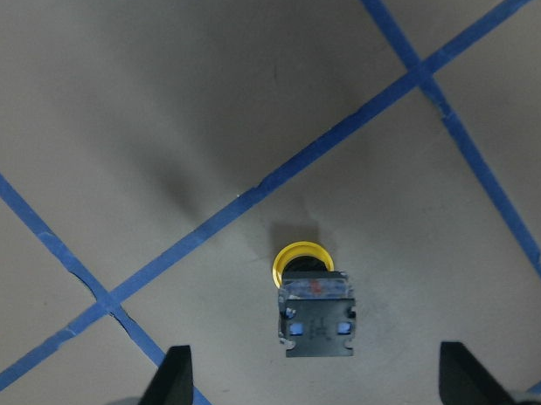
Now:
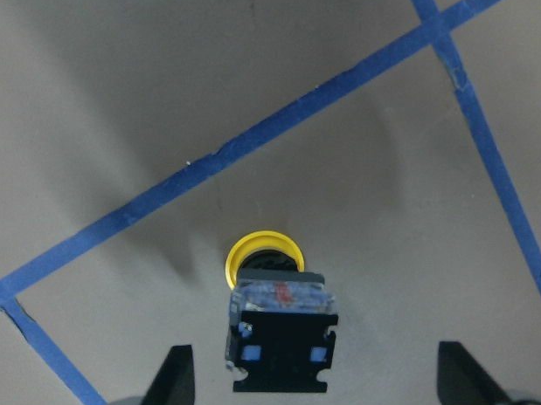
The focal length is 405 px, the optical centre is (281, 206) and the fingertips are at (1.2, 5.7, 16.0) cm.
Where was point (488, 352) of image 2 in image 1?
[499, 327]
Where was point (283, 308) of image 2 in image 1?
[316, 297]
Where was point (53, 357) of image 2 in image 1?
[150, 348]
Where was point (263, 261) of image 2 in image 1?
[300, 265]
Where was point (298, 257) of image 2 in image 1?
[328, 259]
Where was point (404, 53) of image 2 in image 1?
[397, 95]
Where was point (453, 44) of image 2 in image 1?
[435, 83]
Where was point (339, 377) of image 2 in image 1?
[372, 354]
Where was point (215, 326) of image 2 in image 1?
[269, 316]
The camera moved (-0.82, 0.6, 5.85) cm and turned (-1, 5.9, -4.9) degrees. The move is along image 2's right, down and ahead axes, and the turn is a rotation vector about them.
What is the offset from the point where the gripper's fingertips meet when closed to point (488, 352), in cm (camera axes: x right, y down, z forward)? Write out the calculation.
In image 1: (499, 327)
Lens distortion: small
Without the rotation = (499, 327) rotated by (1, -5.9, 4.9) degrees = (437, 329)
Shift in x = 437 - 488 = -51 px
Pixels from centre = 437 - 281 = 156 px
Depth = (focal length * move right - pixels from centre * move ahead) / shift = (405 * (-0.82) - 156 * 5.85) / (-51) = (-332.1 - 912.6) / (-51) = -1244.7 / (-51) = 24.4 cm
Right of the camera = (x - centre x) * depth / focal length = (488 - 281) * 24.4 / 405 = 12.5 cm
Down from the camera = (y - centre y) * depth / focal length = (352 - 206) * 24.4 / 405 = 8.8 cm
From the fingertips = (right, down, depth) - fingertips = (12.5, 8.8, 24.4) - (1.2, 5.7, 16.0) = (11.3, 3.1, 8.4) cm
Would the fingertips close on that exact spot? no
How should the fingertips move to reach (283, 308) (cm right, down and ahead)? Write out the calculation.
In image 1: (316, 297)
Lens distortion: small
Without the rotation = (316, 297) rotated by (1, -5.9, 4.9) degrees = (267, 290)
Shift in y = 290 - 308 = -18 px
Pixels from centre = 290 - 206 = 84 px
Depth = (focal length * move down - pixels from centre * move ahead) / shift = (405 * 0.6 - 84 * 5.85) / (-18) = (243 - 491.4) / (-18) = -248.4 / (-18) = 13.8 cm
Right of the camera = (x - centre x) * depth / focal length = (283 - 281) * 13.8 / 405 = 0.1 cm
Down from the camera = (y - centre y) * depth / focal length = (308 - 206) * 13.8 / 405 = 3.5 cm
From the fingertips = (right, down, depth) - fingertips = (0.1, 3.5, 13.8) - (1.2, 5.7, 16.0) = (-1.1, -2.2, -2.2) cm
Would the fingertips close on that exact spot? no
